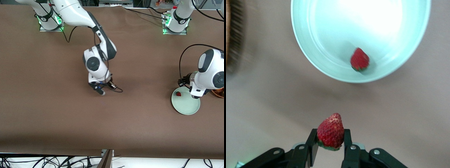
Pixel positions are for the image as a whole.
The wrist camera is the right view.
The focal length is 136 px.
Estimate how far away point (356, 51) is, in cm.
21.6
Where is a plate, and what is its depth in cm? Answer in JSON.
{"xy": [331, 35], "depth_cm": 23.0}
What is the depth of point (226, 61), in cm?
28.0
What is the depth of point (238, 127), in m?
0.38
